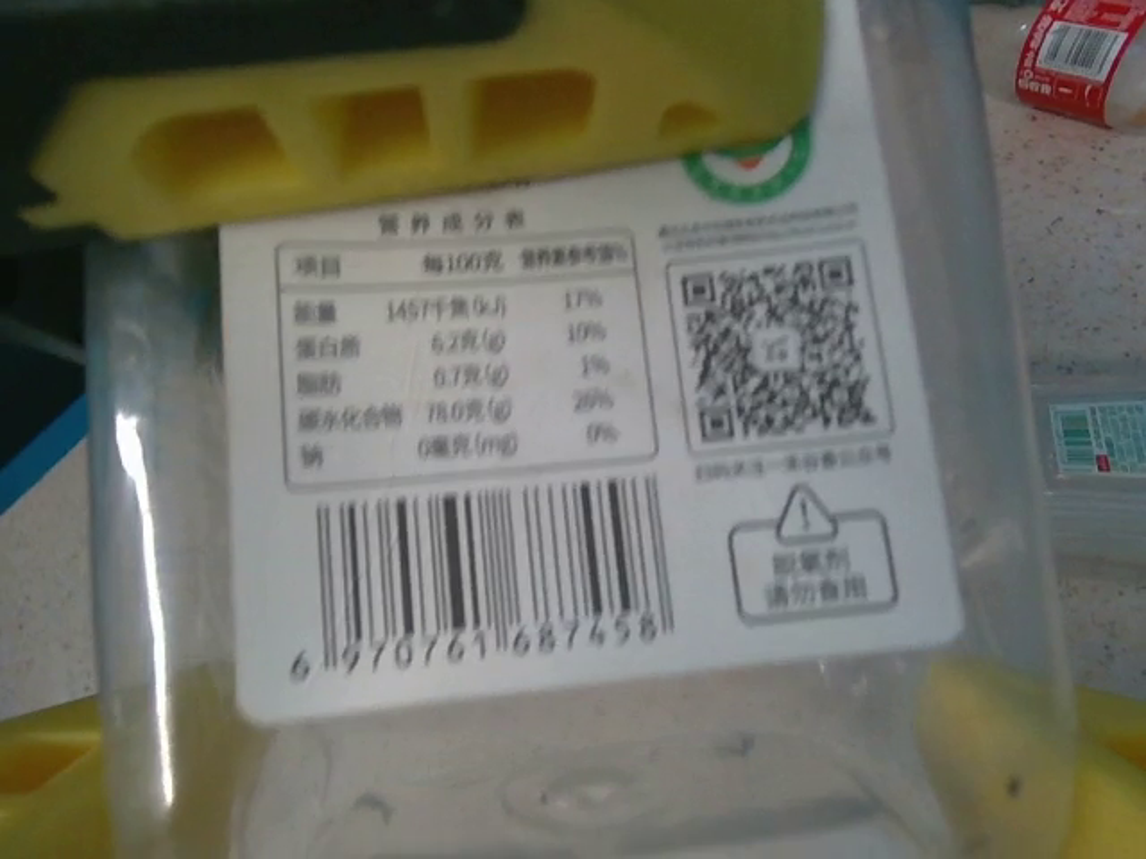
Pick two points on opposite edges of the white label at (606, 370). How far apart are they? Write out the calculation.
Actual size ≈ 6.3 cm
Edge pixels: (231, 433), (911, 320)
Apparent size = √((911 - 231)² + (433 - 320)²) = 689 px
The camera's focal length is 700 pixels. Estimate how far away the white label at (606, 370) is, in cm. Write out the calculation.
Distance from the camera = focal length · actual size / apparent size = 700 · 6.3 / 689 = 6.4 cm
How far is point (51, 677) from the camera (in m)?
0.38
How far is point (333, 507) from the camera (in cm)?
6.1
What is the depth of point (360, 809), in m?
0.06
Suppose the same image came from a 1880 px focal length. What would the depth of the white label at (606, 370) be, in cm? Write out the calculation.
Distance from the camera = focal length · actual size / apparent size = 1880 · 6.3 / 689 = 17.2 cm
